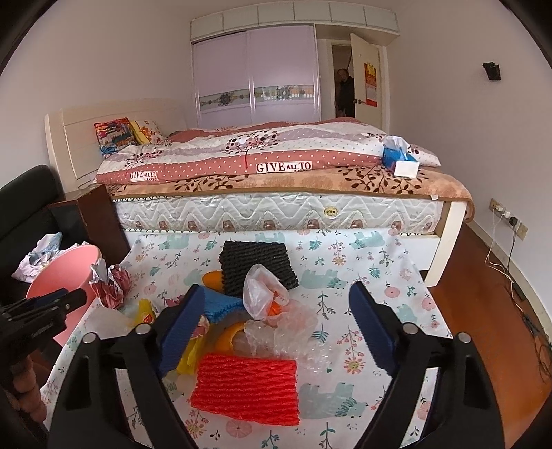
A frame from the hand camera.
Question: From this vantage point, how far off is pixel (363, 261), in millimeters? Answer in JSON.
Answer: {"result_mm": 307}

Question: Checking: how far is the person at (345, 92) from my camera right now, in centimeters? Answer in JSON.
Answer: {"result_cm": 277.1}

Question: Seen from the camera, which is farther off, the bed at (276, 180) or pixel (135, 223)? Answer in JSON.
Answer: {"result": "pixel (135, 223)"}

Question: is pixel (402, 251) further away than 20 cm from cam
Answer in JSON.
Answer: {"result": true}

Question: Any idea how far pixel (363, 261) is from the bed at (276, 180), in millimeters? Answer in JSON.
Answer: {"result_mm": 454}

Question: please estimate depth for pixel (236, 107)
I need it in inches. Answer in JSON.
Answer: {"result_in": 103.2}

